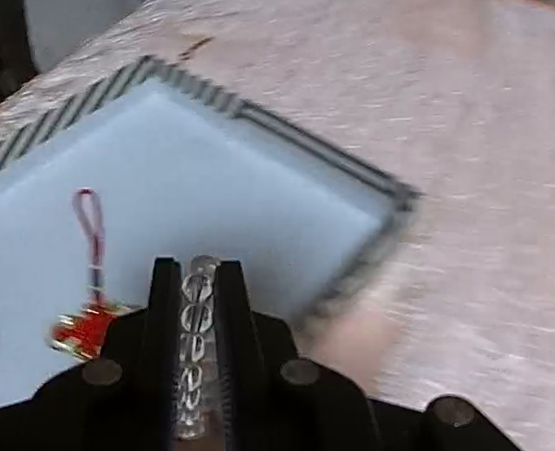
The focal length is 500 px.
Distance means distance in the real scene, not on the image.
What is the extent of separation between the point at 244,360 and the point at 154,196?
22.7 centimetres

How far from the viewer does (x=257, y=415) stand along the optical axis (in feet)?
0.262

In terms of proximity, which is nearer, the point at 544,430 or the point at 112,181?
the point at 544,430

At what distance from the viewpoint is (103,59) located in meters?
0.413

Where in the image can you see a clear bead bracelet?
(195, 347)

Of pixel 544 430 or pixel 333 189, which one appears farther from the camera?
pixel 333 189

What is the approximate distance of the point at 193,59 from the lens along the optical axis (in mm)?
402

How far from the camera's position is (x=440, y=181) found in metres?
0.303

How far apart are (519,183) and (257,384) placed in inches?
10.72

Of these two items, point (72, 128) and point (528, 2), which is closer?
point (72, 128)

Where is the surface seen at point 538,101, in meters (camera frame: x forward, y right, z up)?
(0.348, 0.210, 0.087)

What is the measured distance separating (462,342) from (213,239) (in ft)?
0.480

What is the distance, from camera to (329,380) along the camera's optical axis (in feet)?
0.269

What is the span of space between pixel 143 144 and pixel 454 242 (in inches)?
8.35

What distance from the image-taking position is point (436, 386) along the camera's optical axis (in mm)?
222

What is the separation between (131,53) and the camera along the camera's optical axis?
0.417 meters

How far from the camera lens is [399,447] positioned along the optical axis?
7.5cm

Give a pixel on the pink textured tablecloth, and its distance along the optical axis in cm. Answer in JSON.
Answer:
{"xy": [496, 117], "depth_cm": 33.9}

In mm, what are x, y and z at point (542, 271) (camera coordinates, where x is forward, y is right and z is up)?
(257, 152, -31)
